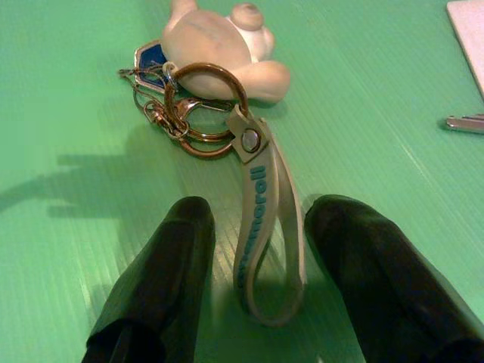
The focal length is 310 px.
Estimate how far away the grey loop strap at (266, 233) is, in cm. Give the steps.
Real span ≈ 6.4 cm
Endpoints: (262, 120), (271, 325)
Span in the image = √((271 - 262)² + (325 - 120)²) = 205 px
Distance = focal length × real span / span in the image = 310 × 6.4 / 205 = 9.7 cm
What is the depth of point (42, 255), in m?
0.10
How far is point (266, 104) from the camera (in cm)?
12.9
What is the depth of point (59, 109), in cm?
12.3
